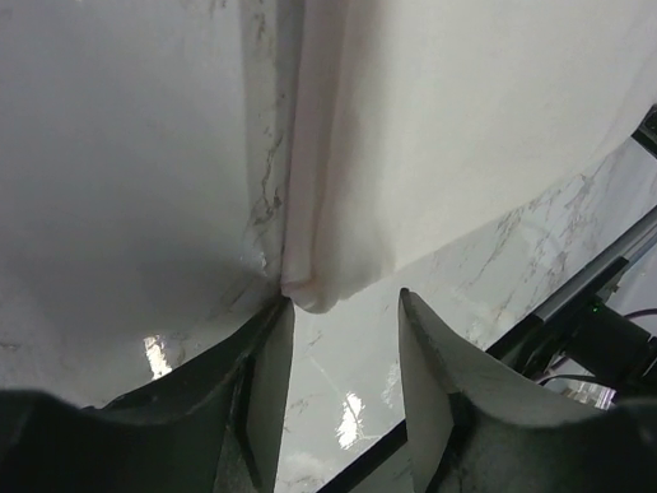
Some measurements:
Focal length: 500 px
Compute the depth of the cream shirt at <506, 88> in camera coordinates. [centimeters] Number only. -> 15.8
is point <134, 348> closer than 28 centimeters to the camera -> yes
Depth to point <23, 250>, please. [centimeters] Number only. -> 9.1
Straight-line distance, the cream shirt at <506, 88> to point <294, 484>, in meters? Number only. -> 0.199
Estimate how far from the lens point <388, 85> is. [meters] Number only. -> 0.110
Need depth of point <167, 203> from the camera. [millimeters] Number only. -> 106
